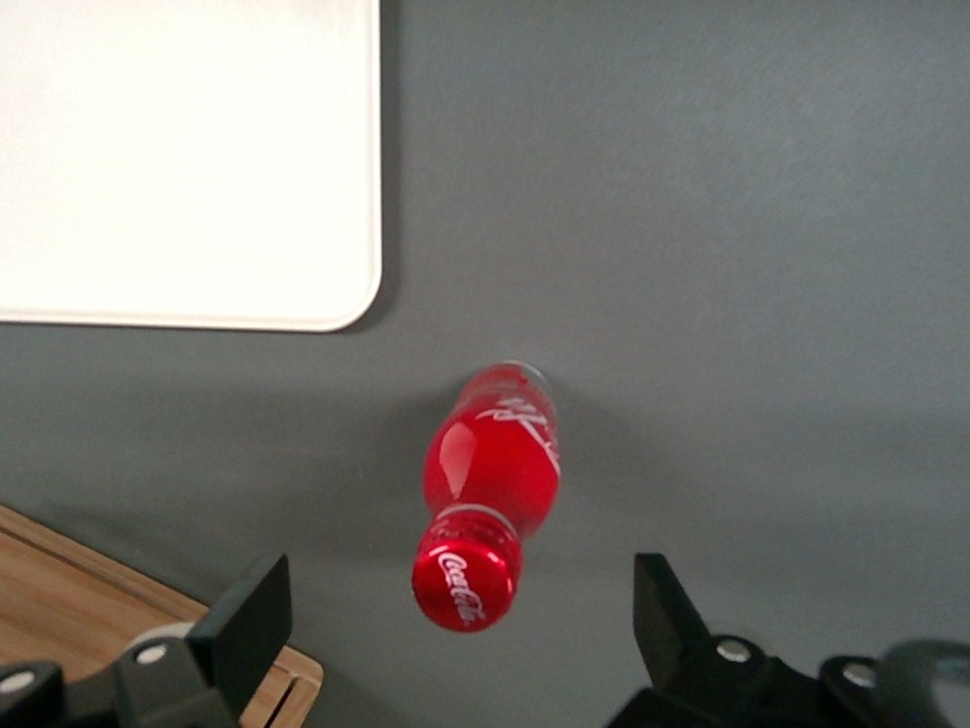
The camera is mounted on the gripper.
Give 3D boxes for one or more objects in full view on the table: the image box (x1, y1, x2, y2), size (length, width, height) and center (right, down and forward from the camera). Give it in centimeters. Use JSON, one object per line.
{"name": "red Coca-Cola bottle", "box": [412, 362, 559, 632], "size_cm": [4.8, 4.4, 18.0], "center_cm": [0.4, 3.4, 23.9]}

